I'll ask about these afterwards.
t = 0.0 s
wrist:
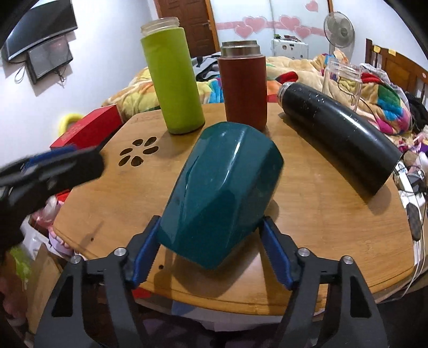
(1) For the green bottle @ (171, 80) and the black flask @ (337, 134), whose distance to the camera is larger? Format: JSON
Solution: {"result": "green bottle"}
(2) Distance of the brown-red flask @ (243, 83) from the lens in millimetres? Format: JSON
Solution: {"result_mm": 168}
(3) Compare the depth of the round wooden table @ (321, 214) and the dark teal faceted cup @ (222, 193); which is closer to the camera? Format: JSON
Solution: {"result": "dark teal faceted cup"}
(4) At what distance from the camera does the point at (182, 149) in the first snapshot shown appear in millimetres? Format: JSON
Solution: {"result_mm": 225}
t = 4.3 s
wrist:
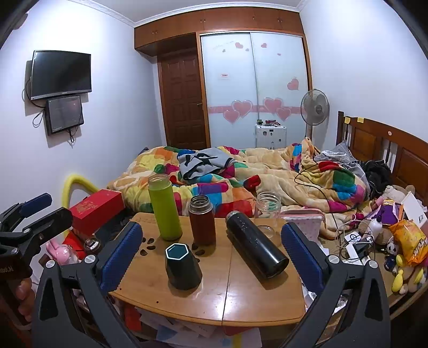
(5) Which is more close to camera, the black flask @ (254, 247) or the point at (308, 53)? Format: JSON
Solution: {"result": "black flask @ (254, 247)"}
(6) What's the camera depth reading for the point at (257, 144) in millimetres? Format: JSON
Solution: {"result_mm": 1843}
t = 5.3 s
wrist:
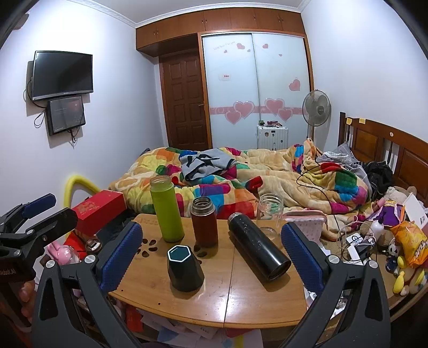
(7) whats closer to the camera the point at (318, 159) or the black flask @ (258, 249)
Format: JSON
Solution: {"result": "black flask @ (258, 249)"}
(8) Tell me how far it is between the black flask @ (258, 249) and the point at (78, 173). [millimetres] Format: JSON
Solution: {"result_mm": 1582}
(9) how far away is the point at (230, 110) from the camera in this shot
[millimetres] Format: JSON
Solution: {"result_mm": 2164}
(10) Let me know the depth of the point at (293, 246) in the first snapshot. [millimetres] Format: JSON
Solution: {"result_mm": 78}
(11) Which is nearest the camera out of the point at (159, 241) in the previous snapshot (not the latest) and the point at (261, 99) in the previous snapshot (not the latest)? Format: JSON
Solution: {"result": "point at (159, 241) in the previous snapshot (not the latest)"}
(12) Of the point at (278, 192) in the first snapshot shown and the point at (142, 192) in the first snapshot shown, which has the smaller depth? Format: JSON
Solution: {"result": "point at (278, 192) in the first snapshot shown"}
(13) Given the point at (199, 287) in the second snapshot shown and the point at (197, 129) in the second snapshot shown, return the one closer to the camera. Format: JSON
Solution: {"result": "point at (199, 287) in the second snapshot shown"}
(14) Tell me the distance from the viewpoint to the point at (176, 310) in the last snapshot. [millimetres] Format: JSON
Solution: {"result_mm": 240}
